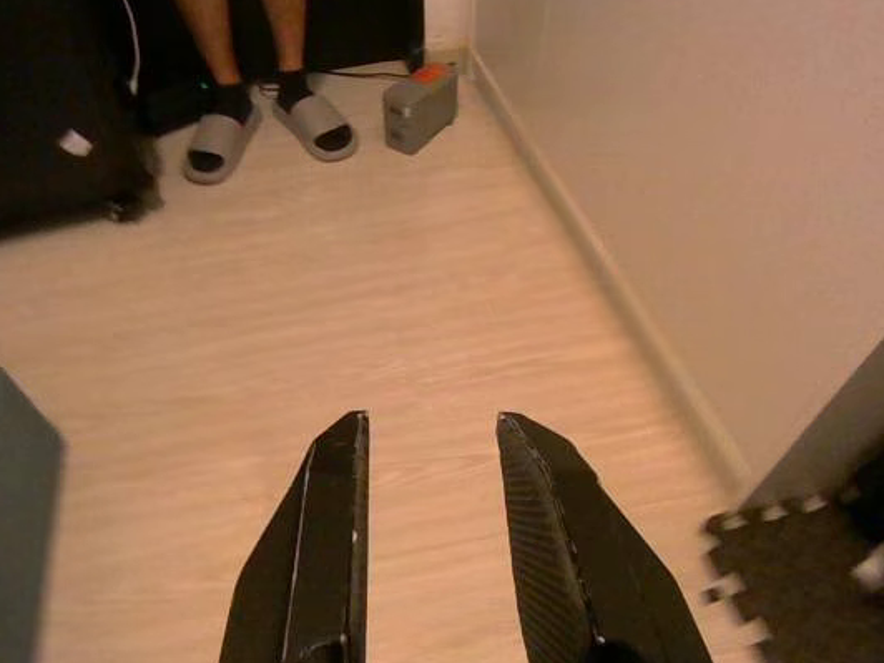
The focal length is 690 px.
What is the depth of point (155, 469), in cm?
96.7
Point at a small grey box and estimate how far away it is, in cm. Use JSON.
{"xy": [421, 103], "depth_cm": 135.1}
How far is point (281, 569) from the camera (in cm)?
7.7
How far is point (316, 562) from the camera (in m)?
0.076
